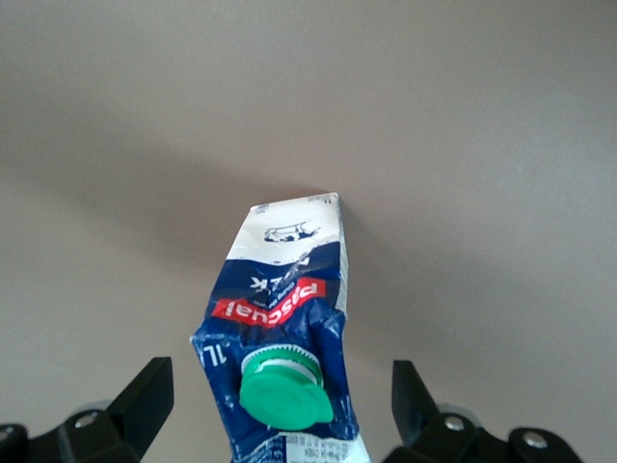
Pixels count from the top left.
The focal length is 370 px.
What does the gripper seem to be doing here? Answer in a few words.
Apparently reaching for a carton
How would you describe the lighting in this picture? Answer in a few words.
Dim and soft, with blurry shadows
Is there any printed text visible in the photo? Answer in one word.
Yes
Please report the distance between the lens and the point at (495, 429). (in cm)
38.9 centimeters
